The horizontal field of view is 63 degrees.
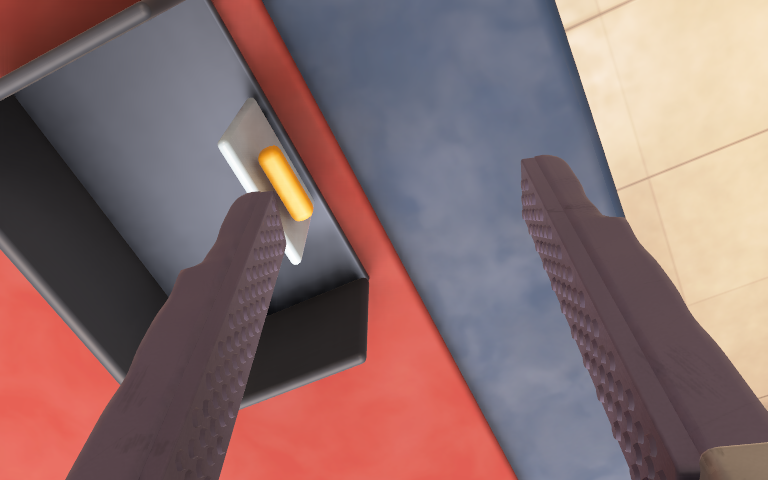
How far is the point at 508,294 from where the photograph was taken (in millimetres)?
298

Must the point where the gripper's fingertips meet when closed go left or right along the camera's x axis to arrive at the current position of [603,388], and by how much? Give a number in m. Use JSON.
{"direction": "right", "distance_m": 0.032}

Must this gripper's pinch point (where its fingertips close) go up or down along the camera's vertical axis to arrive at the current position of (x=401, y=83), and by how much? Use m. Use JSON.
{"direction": "up", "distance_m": 0.052}

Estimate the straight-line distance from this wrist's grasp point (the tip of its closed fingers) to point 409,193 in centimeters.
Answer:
10.5

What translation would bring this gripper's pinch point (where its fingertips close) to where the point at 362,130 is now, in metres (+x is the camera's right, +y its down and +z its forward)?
(-0.013, -0.035, 0.091)

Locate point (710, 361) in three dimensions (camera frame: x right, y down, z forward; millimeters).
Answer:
(46, 17, 88)

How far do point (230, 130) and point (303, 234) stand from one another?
0.153 ft

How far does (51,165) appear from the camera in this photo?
242 mm

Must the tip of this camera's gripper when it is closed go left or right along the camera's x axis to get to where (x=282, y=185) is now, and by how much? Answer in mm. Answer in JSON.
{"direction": "left", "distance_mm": 38}

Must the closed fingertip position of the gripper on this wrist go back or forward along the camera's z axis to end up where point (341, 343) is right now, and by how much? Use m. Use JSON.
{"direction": "forward", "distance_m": 0.073}

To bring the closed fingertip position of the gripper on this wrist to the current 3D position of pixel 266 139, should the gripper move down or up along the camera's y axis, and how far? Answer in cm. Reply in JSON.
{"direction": "up", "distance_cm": 2.7}

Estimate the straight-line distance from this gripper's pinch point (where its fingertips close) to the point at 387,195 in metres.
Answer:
0.105

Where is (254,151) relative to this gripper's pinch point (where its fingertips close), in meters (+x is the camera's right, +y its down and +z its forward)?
(-0.048, -0.020, 0.047)

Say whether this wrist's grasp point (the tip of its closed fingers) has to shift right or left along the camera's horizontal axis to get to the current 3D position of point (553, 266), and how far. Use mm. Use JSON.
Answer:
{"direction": "right", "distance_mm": 31}

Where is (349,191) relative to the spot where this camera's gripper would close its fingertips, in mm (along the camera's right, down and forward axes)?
(-19, -10, 95)

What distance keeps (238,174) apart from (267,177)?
0.018 meters

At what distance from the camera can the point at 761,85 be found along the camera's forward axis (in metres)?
1.014

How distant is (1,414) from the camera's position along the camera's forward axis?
1.059ft

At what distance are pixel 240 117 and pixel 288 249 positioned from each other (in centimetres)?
4.9

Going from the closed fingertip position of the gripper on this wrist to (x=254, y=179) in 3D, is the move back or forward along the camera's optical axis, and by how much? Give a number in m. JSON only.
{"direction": "forward", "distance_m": 0.037}
